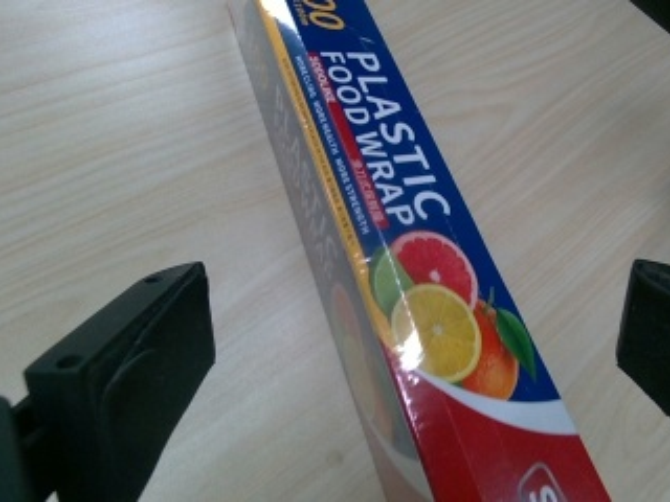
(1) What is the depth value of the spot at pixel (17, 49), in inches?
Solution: 9.2 in
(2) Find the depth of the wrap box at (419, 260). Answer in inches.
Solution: 5.8 in
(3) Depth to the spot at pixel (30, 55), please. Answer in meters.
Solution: 0.232 m
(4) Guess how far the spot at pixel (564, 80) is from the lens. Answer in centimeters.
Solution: 28.7 cm
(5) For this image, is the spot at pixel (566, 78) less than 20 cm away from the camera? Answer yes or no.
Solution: no
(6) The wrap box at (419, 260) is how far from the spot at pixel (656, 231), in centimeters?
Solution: 18.0 cm
